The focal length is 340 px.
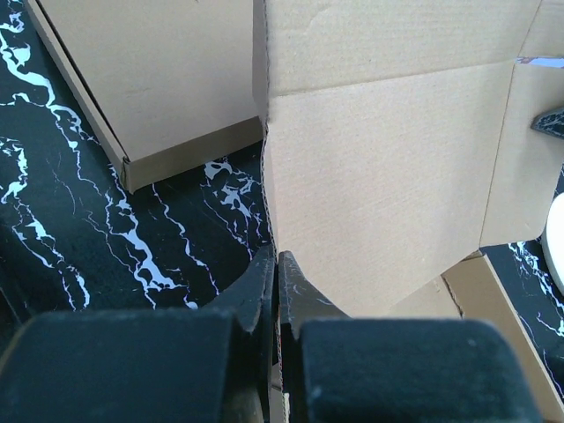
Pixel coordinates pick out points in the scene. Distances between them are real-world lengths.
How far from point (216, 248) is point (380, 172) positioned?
17.0 centimetres

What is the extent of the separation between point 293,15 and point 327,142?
64 mm

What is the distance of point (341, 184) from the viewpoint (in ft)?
0.659

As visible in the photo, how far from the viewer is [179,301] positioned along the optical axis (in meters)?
0.294

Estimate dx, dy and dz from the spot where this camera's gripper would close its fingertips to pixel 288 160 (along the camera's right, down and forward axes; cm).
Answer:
(0.5, -4.7, 2.5)

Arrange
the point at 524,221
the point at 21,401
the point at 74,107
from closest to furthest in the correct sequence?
1. the point at 21,401
2. the point at 74,107
3. the point at 524,221

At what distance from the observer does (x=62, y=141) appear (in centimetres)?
29.7

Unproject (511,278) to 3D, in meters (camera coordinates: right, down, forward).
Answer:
(0.302, 0.084, 0.450)

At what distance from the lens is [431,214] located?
26.5 cm

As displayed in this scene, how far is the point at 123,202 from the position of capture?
301mm

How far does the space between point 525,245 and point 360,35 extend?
452 mm

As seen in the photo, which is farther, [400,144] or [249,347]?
[400,144]

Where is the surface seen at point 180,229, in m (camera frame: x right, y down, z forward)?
(-0.094, 0.013, 0.312)

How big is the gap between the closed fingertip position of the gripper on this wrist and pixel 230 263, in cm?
17.9

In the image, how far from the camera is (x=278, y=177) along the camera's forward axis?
0.567ft

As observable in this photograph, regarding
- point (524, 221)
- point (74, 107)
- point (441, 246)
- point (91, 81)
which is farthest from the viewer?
point (524, 221)

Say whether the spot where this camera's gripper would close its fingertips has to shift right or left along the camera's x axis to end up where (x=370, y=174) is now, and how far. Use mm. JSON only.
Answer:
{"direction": "right", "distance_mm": 56}

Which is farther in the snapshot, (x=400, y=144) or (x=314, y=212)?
(x=400, y=144)

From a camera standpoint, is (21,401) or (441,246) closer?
(21,401)

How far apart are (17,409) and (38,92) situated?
14.08 inches

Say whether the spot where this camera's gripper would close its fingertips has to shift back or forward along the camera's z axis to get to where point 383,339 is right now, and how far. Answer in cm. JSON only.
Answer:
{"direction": "back", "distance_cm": 11.7}

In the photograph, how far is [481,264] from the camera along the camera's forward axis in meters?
0.354

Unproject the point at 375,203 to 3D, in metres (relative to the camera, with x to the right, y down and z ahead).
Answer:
(0.060, -0.008, 0.224)

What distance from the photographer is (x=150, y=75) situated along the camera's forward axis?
0.279 meters

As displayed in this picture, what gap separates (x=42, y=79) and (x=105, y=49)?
0.272 ft

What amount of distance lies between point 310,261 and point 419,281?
0.424ft

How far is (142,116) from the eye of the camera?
0.266 m
